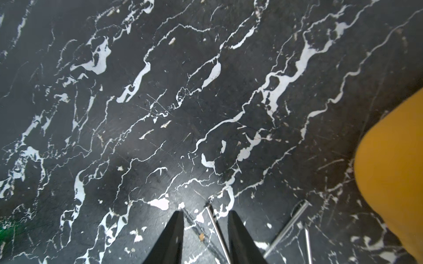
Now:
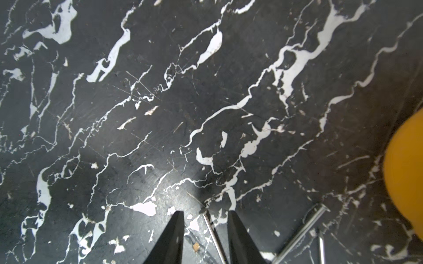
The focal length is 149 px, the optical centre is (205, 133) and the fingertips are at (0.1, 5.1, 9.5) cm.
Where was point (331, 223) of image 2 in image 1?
[315, 217]
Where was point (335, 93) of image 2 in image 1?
[312, 108]
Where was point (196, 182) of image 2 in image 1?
[201, 181]
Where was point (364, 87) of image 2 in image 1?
[335, 103]
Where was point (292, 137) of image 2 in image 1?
[279, 144]
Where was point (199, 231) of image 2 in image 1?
[204, 223]
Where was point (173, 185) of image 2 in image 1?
[183, 184]
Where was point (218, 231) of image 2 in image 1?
[220, 223]
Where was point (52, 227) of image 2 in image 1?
[85, 219]
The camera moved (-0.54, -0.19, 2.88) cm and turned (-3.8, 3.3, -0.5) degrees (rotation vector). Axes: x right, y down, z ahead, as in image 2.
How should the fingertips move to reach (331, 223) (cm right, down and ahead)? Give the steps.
Same point in image 1: (315, 217)
Lens distortion: small
With the camera's turn undone = (315, 217) rotated by (3.8, -3.3, 0.5) degrees = (298, 202)
Disparity in x = 298 - 331 = -33 px
Pixels from centre = 298 - 205 = 93 px
Depth = (focal length × move right - pixels from centre × move ahead) / disparity = (149 × (-0.54) - 93 × 2.88) / (-33) = (-80.46 - 267.84) / (-33) = -348.3 / (-33) = 10.6 cm
Right of the camera ≈ 9.1 cm
Down from the camera ≈ 6.1 cm
Offset = (right, down, depth) - fingertips = (9.1, 6.1, 10.6) - (0.1, 5.1, 9.5) = (9.0, 1.0, 1.1) cm
Between the fingers? no
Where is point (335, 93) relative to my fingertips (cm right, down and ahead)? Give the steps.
Same point in image 1: (312, 108)
Lens distortion: small
With the camera's turn undone = (312, 108) rotated by (3.8, -3.3, 0.5) degrees = (301, 100)
Disparity in x = 301 - 335 = -34 px
Pixels from centre = 301 - 205 = 96 px
Depth = (focal length × move right - pixels from centre × move ahead) / disparity = (149 × (-0.54) - 96 × 2.88) / (-34) = (-80.46 - 276.48) / (-34) = -356.94 / (-34) = 10.5 cm
Right of the camera = (x - centre x) × depth / focal length = (335 - 205) × 10.5 / 149 = 9.2 cm
Down from the camera = (y - centre y) × depth / focal length = (93 - 133) × 10.5 / 149 = -2.8 cm
Offset = (right, down, depth) - fingertips = (9.2, -2.8, 10.5) - (0.1, 5.1, 9.5) = (9.1, -7.9, 1.0) cm
Between the fingers? no
